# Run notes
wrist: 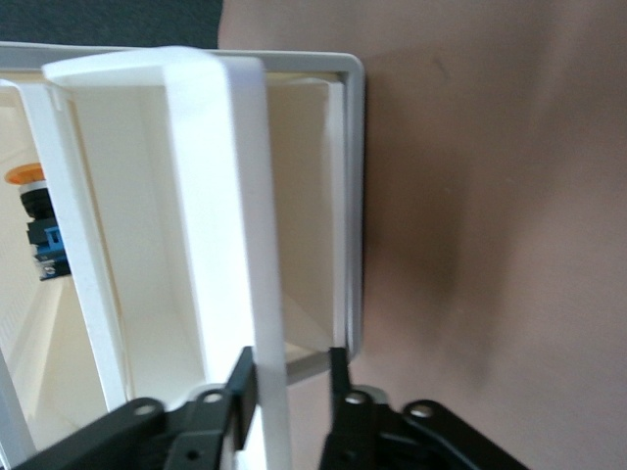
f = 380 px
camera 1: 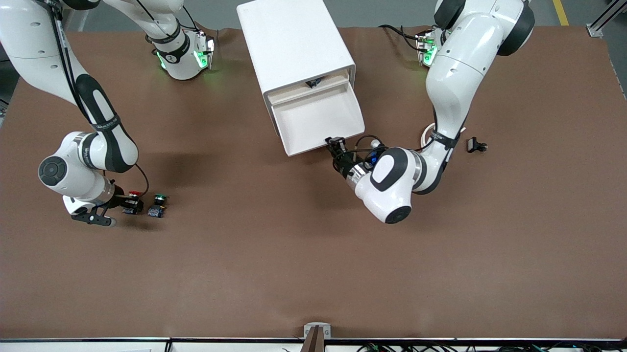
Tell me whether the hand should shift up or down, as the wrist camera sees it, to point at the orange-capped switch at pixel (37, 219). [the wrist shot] up
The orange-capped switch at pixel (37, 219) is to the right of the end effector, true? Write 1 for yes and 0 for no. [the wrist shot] 0
